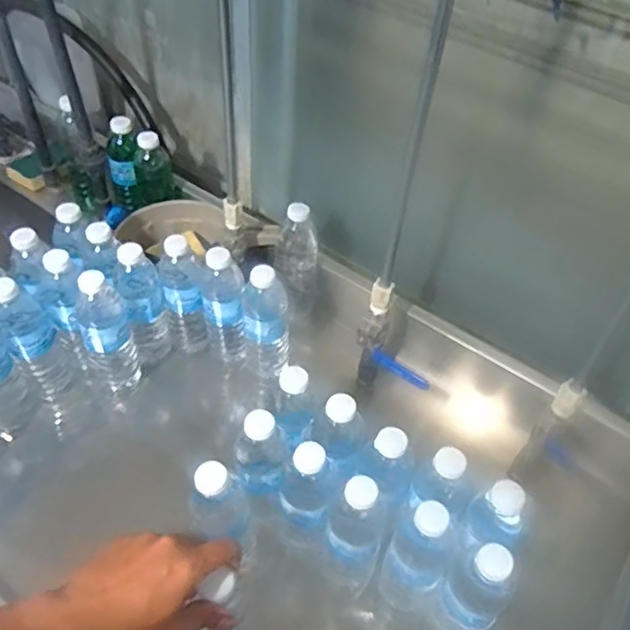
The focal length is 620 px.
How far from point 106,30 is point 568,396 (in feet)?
3.183

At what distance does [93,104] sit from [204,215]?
1.071 feet

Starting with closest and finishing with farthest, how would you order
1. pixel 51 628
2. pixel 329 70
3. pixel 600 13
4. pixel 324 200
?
pixel 51 628, pixel 600 13, pixel 329 70, pixel 324 200

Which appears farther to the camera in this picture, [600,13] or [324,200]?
[324,200]

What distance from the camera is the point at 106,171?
101.5cm

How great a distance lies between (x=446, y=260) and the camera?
0.917m

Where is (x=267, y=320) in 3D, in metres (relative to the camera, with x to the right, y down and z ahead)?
(-0.062, 0.008, 0.815)

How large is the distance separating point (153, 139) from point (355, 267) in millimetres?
374

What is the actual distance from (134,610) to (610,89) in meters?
0.836

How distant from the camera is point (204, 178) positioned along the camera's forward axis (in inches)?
47.85

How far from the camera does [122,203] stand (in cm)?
105.6

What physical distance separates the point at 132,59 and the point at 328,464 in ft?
2.722

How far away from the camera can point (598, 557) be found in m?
0.760

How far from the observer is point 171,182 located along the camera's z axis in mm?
1008

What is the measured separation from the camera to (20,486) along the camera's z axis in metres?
0.799

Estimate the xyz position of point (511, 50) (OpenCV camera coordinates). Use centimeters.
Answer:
(28.1, -37.8, 88.6)

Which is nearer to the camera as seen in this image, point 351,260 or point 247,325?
point 247,325

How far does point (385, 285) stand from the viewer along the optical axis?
761 millimetres

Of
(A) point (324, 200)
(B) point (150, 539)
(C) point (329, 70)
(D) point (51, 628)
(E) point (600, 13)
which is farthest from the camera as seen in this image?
(A) point (324, 200)

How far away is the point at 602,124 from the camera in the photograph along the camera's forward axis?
3.445 feet

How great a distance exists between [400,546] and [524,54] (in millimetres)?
684

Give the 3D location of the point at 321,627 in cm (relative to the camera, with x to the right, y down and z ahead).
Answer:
(0.8, 35.5, 70.6)

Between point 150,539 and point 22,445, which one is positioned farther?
point 22,445
